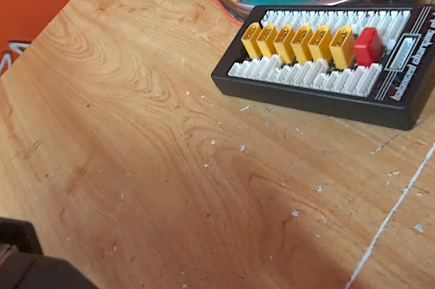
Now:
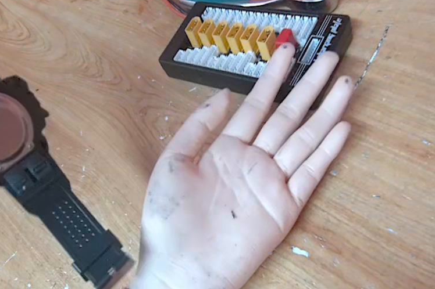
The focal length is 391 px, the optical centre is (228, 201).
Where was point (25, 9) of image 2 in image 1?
[87, 21]
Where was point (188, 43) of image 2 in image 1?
[245, 54]
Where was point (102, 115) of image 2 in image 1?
[147, 136]
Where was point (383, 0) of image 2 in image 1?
out of view
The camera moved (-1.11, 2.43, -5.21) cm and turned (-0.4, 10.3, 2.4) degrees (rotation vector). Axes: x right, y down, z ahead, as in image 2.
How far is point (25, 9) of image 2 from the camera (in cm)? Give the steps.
Same point in image 1: (87, 21)
Lens distortion: small, but non-square pixels can throw off triangulation
Estimated depth ~ 50.5 cm
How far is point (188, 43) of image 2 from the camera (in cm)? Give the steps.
Same point in image 1: (245, 54)
Lens distortion: small, but non-square pixels can throw off triangulation
Estimated depth ~ 32.8 cm
